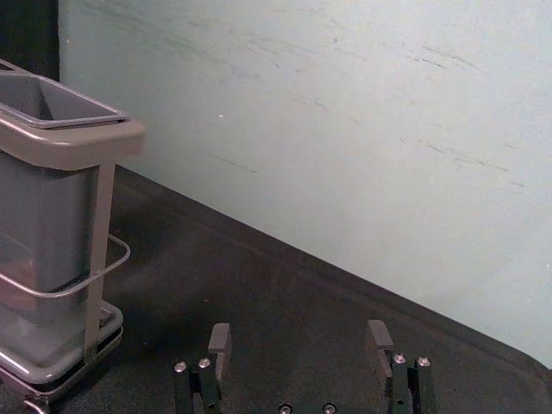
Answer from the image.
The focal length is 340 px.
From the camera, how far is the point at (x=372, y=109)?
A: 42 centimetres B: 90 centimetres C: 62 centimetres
C: 62 centimetres
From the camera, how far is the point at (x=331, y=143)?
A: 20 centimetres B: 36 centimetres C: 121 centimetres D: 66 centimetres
D: 66 centimetres
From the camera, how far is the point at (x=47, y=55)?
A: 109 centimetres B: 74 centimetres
B: 74 centimetres
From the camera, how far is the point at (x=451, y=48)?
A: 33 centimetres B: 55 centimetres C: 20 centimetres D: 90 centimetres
B: 55 centimetres
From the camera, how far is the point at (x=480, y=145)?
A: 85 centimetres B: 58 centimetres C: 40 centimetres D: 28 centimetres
B: 58 centimetres
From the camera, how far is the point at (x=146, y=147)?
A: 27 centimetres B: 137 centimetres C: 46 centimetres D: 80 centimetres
D: 80 centimetres
